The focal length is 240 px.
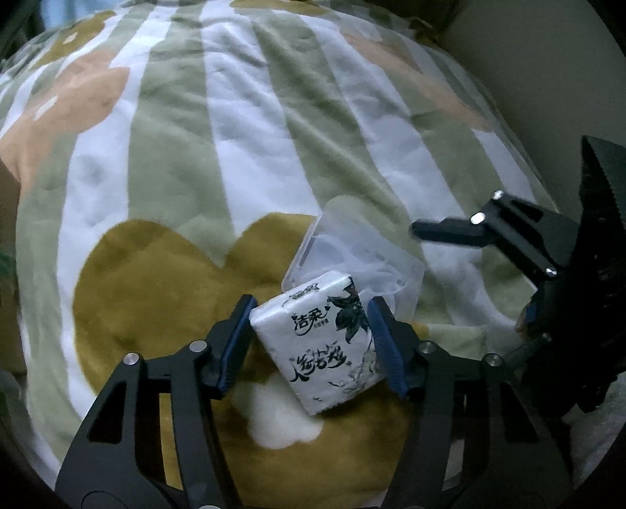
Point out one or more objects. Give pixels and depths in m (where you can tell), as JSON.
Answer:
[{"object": "white tissue pack", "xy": [317, 341], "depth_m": 0.096}, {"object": "clear plastic case", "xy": [364, 255]}]

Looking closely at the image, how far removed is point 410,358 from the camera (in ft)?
0.227

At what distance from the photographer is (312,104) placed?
192mm

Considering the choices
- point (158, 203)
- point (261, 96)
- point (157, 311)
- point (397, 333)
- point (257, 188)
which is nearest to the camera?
point (397, 333)

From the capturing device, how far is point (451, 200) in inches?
7.25

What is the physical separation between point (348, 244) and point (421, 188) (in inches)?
3.75

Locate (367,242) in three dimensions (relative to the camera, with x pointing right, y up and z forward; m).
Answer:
(0.035, 0.000, 0.151)

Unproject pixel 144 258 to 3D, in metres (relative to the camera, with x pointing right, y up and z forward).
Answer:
(-0.097, -0.009, 0.114)

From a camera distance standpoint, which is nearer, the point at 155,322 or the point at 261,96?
the point at 155,322

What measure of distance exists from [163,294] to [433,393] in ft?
0.423

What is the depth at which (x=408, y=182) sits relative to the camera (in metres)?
0.187

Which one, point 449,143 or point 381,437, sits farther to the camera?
point 449,143

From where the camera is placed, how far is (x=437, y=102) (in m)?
0.203

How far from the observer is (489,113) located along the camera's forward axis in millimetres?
353

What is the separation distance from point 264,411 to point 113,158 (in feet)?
0.641

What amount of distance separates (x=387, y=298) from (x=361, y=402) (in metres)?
0.064

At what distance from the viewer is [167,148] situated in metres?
0.145

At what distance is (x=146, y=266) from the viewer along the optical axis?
11.3cm
